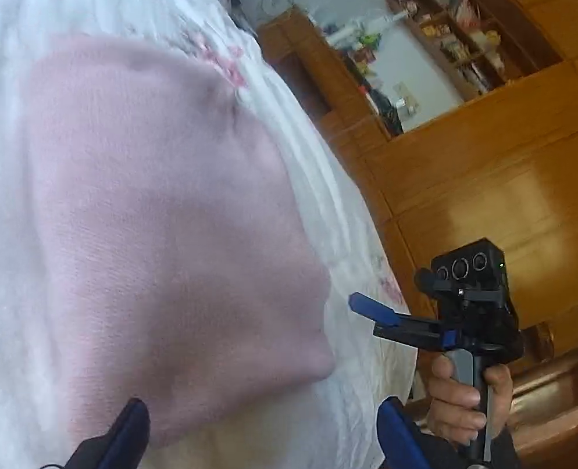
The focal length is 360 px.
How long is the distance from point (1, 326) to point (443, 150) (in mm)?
1876

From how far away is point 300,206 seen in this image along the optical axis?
488 mm

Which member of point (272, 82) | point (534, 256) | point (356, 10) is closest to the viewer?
point (272, 82)

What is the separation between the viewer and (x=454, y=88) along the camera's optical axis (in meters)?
2.189

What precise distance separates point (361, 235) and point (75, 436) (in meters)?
0.634

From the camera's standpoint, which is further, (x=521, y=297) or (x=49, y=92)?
(x=521, y=297)

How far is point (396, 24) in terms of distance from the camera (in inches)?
93.15

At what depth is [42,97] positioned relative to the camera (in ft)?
0.546

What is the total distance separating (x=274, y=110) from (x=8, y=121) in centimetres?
50.9

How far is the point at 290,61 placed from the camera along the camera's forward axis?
210.1cm

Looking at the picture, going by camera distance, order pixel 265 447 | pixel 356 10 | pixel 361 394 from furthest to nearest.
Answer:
pixel 356 10
pixel 361 394
pixel 265 447

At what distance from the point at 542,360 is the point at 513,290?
0.479 metres

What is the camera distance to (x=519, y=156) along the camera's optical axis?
58.81 inches

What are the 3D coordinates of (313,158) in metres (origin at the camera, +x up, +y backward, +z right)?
(0.147, -0.678, 0.048)

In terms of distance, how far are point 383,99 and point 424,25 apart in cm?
90.8

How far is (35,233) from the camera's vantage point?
147mm

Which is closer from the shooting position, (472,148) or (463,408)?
(463,408)

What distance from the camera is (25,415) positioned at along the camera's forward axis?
0.334 ft

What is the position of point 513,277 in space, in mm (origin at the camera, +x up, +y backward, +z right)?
(-154, -1491, 1099)

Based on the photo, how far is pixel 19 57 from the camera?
0.585ft

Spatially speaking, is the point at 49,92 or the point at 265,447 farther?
the point at 265,447

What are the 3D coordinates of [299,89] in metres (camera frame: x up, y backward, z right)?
(0.896, -2.070, 0.077)

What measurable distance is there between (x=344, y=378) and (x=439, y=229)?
1.496 meters
